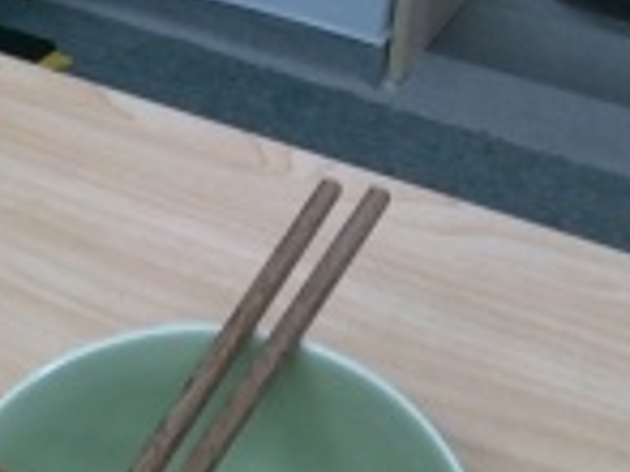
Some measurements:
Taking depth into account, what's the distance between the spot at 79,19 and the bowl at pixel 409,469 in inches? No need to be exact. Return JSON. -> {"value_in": 64}
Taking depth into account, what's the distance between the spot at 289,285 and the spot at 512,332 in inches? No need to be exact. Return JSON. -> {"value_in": 3}
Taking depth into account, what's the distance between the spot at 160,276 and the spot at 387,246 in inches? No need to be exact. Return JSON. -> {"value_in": 4}
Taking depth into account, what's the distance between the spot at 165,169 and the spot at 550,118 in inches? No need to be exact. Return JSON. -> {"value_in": 50}
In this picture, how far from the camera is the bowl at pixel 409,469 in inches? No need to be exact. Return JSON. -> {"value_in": 9}
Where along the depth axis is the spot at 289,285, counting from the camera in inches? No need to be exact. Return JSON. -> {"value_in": 14}
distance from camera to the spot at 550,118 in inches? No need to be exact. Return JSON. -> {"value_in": 62}
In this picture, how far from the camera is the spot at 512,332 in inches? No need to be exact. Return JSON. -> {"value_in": 14}
